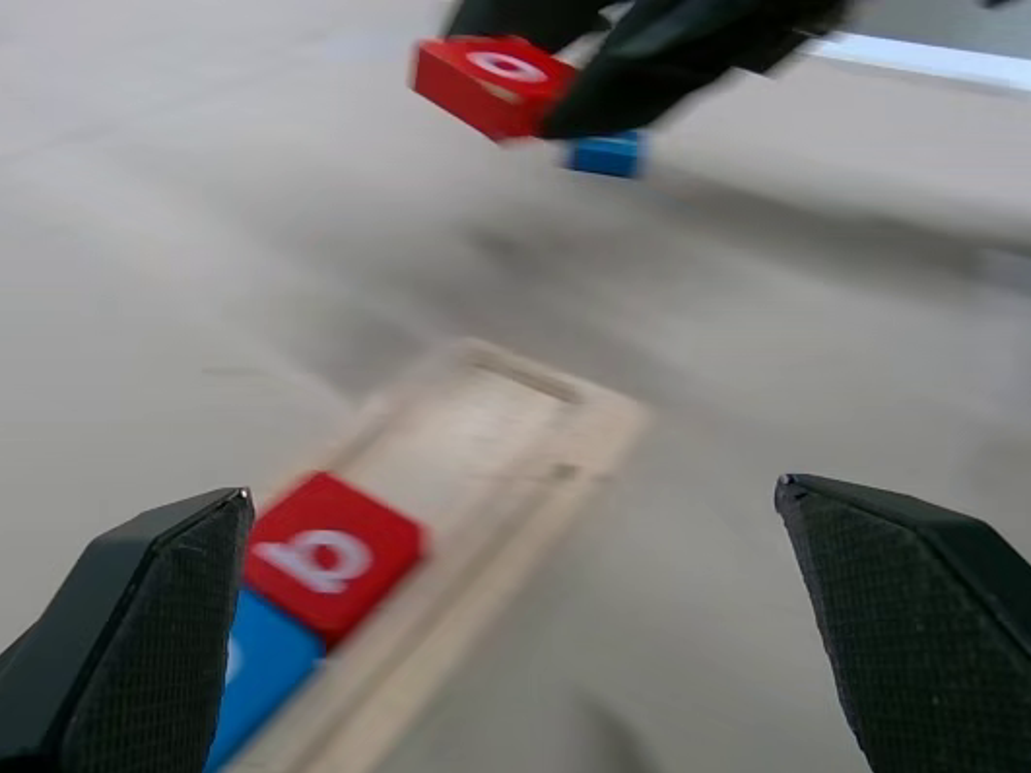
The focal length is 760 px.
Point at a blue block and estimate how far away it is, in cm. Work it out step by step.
Location: (616, 156)
Opposite edges: (569, 154), (641, 154)
Size in the image = 641 - 569 = 72 px
Actual size: about 2.9 cm
Depth = focal length * actual size / size in the image = 760 * 2.9 / 72 = 30.6 cm
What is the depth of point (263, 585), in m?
0.147
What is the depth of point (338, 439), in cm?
19.2
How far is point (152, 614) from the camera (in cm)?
6.9
